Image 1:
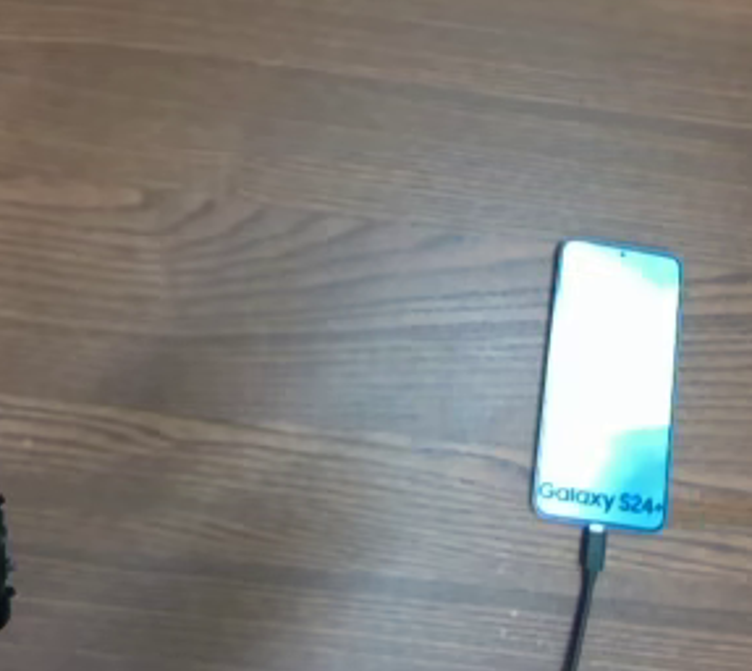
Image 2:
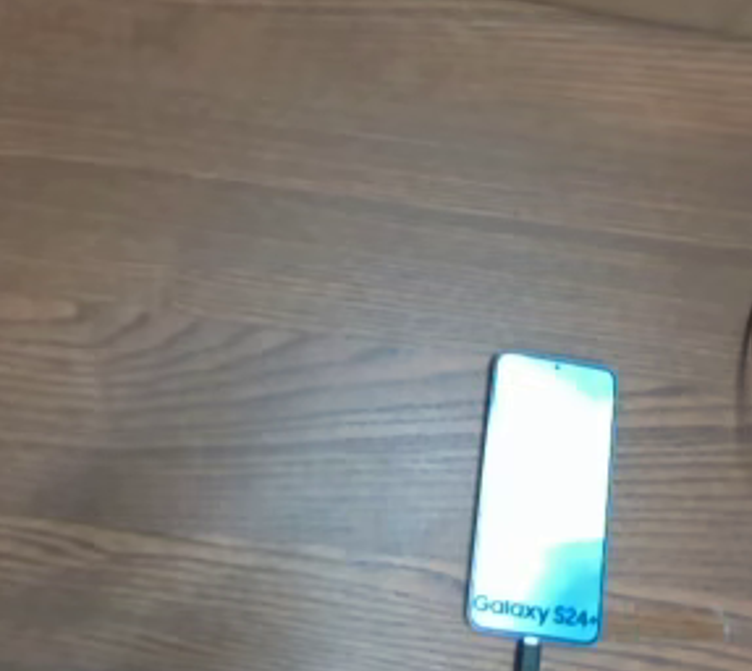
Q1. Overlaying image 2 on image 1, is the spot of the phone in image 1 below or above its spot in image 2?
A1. above

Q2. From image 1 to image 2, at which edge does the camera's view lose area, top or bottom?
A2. bottom

